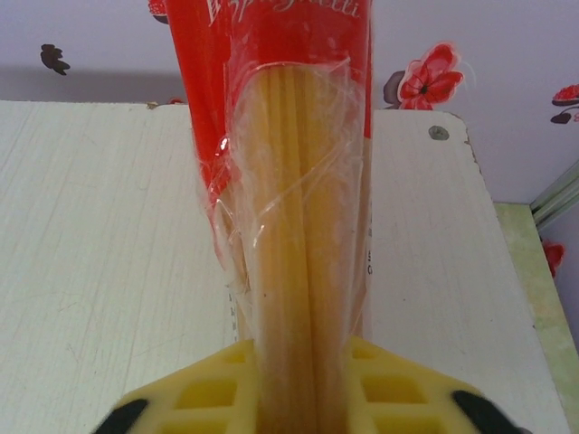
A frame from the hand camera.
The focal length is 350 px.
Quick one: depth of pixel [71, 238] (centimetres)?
roughly 16.7 cm
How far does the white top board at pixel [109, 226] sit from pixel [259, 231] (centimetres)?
roughly 12.7 cm
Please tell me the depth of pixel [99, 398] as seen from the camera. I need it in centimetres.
roughly 13.4 cm
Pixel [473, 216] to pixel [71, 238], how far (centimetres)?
roughly 20.1 cm
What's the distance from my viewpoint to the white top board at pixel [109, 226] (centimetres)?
roughly 17.1 cm
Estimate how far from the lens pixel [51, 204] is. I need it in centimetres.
roughly 17.6 cm
